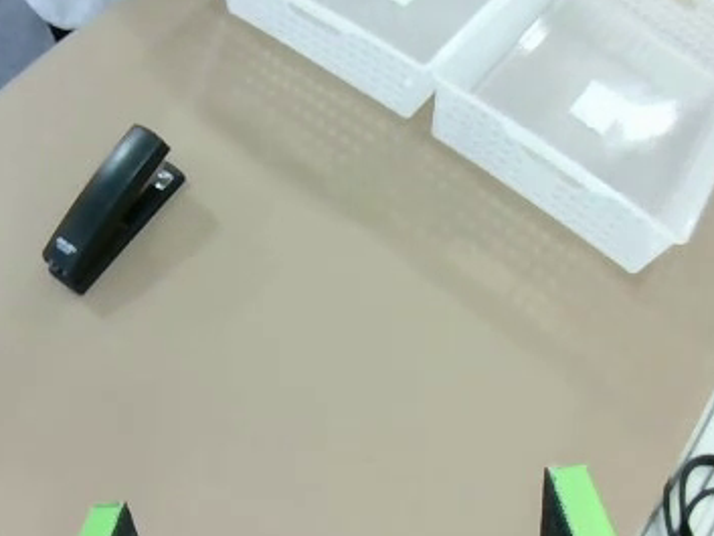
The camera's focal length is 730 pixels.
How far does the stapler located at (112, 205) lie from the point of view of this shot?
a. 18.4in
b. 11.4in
a. 18.4in

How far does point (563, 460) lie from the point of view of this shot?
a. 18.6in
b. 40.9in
a. 18.6in

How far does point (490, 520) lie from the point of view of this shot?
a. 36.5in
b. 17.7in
b. 17.7in

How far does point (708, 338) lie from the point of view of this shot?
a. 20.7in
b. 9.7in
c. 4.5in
a. 20.7in

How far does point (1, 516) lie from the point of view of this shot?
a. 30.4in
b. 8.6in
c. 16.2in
c. 16.2in

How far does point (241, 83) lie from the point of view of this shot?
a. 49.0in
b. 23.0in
b. 23.0in

